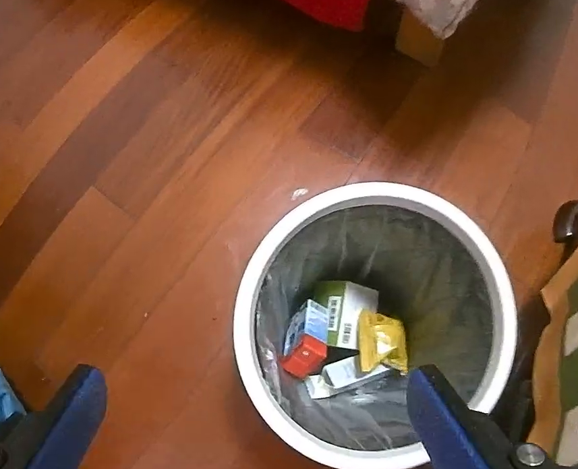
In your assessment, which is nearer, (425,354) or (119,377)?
(425,354)

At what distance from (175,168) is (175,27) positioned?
349 mm

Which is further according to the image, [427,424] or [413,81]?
[413,81]

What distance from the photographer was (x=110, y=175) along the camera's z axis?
66.8cm

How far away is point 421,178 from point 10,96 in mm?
870

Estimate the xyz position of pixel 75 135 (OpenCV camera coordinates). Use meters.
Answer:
(-0.401, -0.193, 0.697)

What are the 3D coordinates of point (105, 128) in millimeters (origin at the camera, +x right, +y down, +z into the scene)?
(-337, -201, 699)

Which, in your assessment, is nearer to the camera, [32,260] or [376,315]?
[376,315]

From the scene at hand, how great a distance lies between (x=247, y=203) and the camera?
2.121 feet

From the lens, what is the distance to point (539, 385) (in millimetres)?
373

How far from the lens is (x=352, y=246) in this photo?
44.5cm

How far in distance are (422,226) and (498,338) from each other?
0.126 metres

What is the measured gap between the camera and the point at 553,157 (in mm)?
671

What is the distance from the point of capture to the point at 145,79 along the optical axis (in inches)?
28.79

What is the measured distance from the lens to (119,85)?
72.9 centimetres

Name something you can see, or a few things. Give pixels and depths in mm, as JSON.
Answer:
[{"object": "wooden floor", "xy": [130, 119], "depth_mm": 703}]

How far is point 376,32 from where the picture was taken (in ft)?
2.482

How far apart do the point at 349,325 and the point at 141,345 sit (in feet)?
1.016
